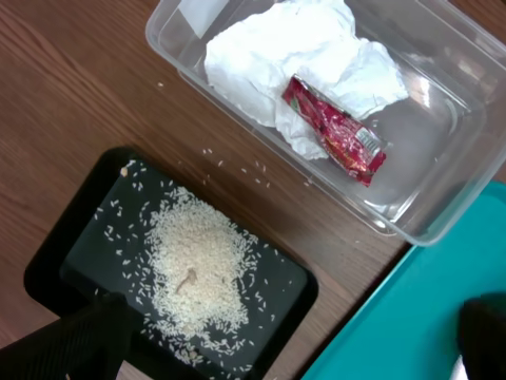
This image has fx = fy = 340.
How far forward is the black tray located at (76, 268), measured from the fingertips along where the gripper points (millimetres)? No need to be exact.
242 millimeters
Should the jaws be shifted right to match up with the black tray located at (76, 268)?
no
